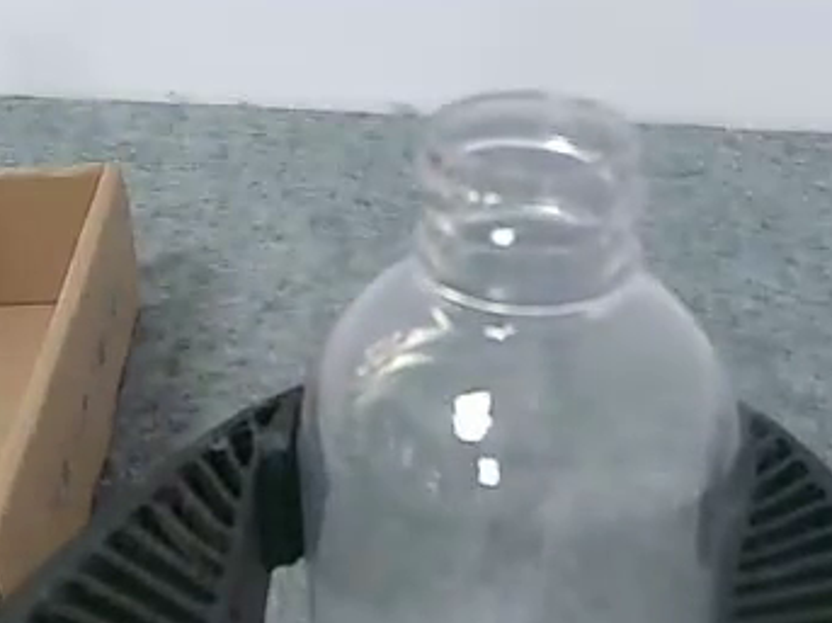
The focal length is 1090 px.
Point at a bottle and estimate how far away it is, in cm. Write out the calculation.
Pixel: (559, 503)
Edges: (299, 437), (741, 437)
Apparent size = 741 - 299 = 442 px
Physical size: about 4.7 cm
Depth = focal length * physical size / apparent size = 1090 * 4.7 / 442 = 11.6 cm
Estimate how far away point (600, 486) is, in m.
0.11
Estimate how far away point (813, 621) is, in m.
0.09
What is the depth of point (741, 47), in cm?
45.2
